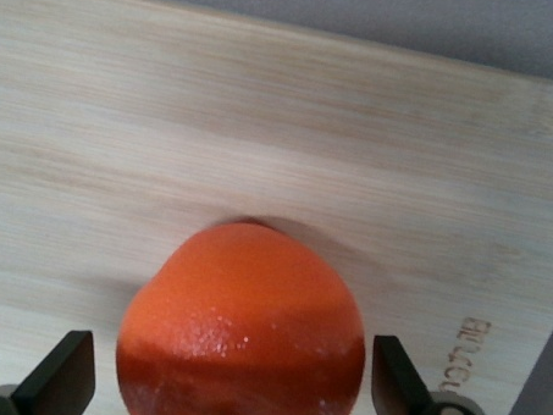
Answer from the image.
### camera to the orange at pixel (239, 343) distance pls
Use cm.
I'd say 12.2 cm.

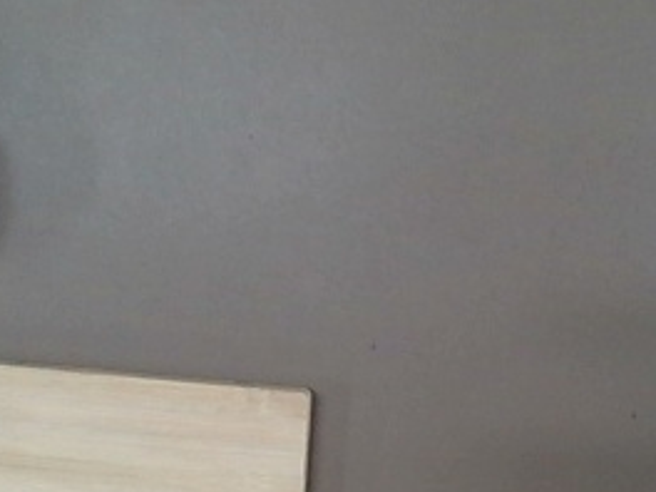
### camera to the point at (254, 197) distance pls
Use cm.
I'd say 59.7 cm.

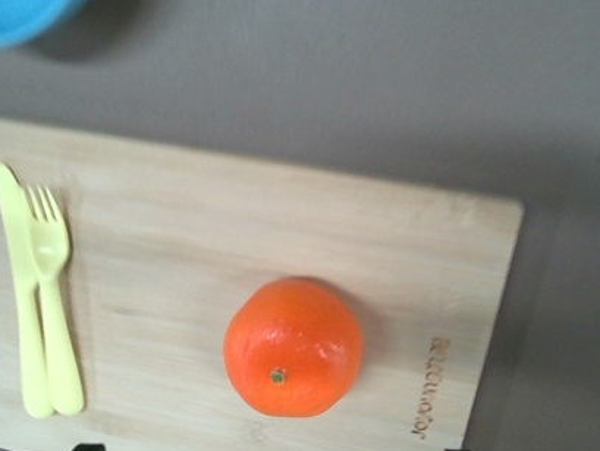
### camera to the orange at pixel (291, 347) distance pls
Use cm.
I'd say 28.4 cm.

